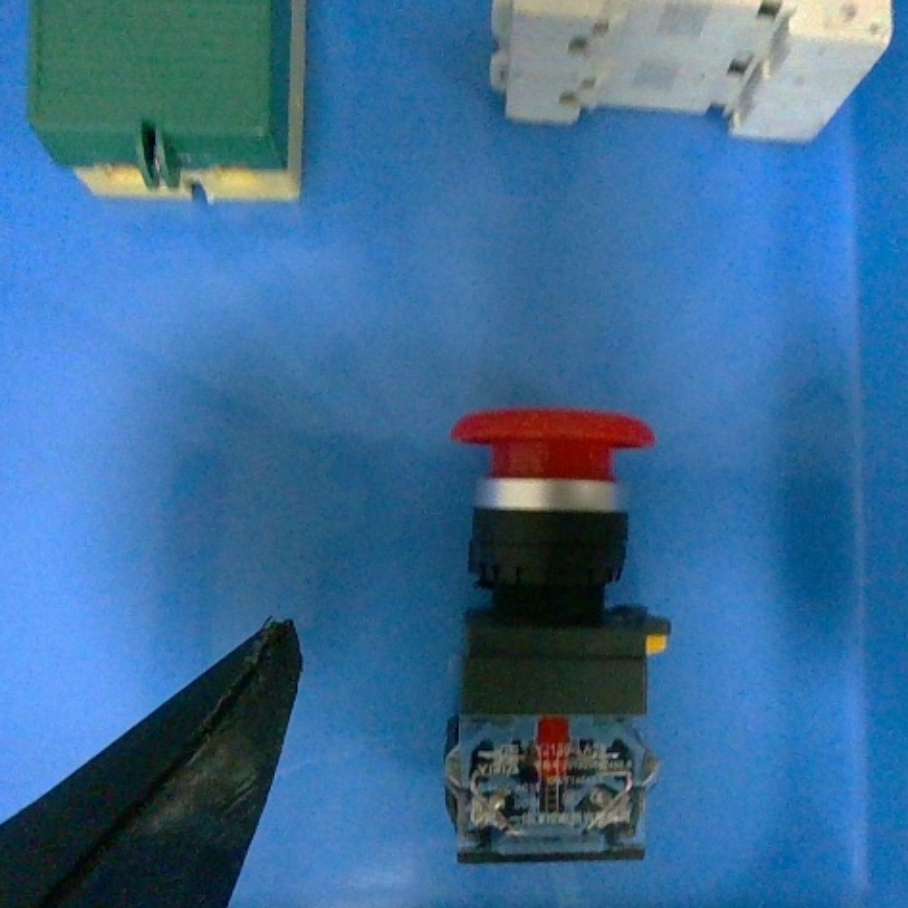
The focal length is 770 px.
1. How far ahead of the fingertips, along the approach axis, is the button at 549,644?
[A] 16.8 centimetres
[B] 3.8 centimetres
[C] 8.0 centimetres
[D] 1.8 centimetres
[D]
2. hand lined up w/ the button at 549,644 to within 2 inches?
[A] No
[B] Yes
[B]
